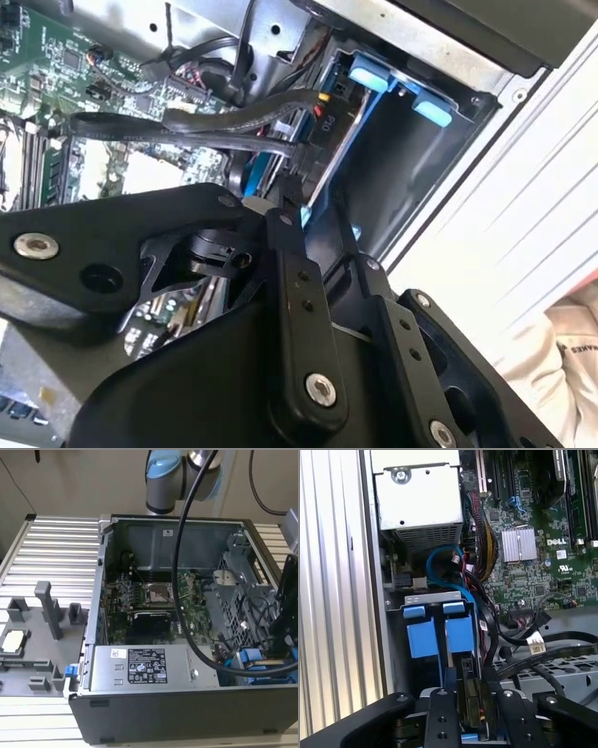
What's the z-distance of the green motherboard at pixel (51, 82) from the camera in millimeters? 292
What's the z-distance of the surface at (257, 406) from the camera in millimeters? 64
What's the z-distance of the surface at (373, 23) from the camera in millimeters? 131
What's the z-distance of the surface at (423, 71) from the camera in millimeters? 146
